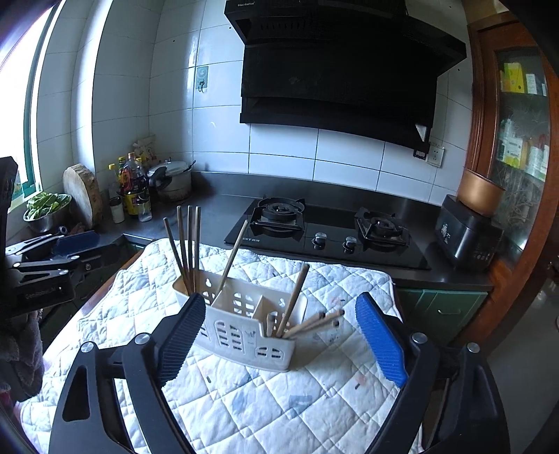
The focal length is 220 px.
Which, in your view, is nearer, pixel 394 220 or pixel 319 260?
pixel 319 260

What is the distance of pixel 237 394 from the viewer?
0.27 m

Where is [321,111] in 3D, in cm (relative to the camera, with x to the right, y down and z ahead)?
(18.9, -55.2, 81.0)

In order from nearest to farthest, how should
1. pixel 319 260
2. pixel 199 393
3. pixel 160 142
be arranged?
pixel 199 393, pixel 319 260, pixel 160 142

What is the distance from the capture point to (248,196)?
110.3 centimetres

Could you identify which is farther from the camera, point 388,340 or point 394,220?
point 394,220

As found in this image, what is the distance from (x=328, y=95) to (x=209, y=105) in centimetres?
59.7

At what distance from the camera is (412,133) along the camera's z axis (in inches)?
30.24

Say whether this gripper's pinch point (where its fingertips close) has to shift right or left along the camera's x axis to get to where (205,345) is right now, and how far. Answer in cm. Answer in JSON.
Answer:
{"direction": "left", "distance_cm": 13.2}

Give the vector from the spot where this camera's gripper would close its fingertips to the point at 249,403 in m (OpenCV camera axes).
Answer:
(-0.047, 0.225, 0.134)

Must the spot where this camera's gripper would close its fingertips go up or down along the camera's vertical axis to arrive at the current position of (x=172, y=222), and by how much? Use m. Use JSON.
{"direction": "up", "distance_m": 0.101}

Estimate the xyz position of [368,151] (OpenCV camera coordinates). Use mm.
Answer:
(431, -413, 912)

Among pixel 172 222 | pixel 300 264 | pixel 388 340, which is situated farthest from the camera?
pixel 172 222

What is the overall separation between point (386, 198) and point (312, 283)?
71.5cm

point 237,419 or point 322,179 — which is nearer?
point 237,419

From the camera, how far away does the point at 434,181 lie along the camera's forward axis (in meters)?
0.90

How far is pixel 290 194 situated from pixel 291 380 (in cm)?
88.6

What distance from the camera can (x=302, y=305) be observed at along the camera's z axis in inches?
11.56

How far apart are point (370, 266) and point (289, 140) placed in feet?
2.25

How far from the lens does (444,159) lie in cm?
82.6

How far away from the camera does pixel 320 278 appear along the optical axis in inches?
21.45

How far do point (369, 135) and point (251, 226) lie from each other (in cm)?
65.3

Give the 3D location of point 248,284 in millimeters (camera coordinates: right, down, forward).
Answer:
(-45, 70, 315)

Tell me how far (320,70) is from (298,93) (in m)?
0.15

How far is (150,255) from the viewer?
572 mm

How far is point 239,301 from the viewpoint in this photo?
336 millimetres

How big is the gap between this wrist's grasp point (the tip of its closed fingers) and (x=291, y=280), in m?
0.41
